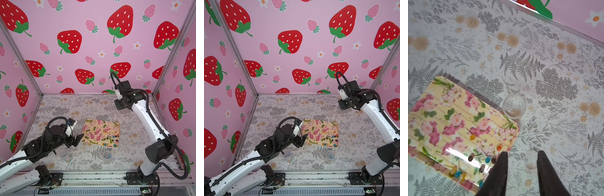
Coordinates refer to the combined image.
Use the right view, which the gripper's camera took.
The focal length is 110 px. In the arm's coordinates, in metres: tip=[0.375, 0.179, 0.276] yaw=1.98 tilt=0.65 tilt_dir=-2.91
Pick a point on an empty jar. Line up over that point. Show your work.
Empty jar: pixel (514, 106)
Where the gripper would land: (511, 128)
Offset right in the picture ≈ 0.007 m
Offset up in the picture ≈ 0.064 m
Picture right, in the arm's axes = (cos(yaw), sin(yaw)) = (cos(1.98), sin(1.98)) = (-0.398, 0.917)
Picture up, in the arm's axes = (-sin(yaw), cos(yaw)) = (-0.917, -0.398)
Move = offset right × picture right + offset up × picture up = 0.007 × (-0.398, 0.917) + 0.064 × (-0.917, -0.398) = (-0.061, -0.019) m
Goal = tip + move = (0.375, 0.179) + (-0.061, -0.019) = (0.314, 0.160) m
Distance to move = √((-0.061)² + (-0.019)²) = 0.064 m
Lined up already (within 0.02 m)? 0.064 ≥ 0.02, so no
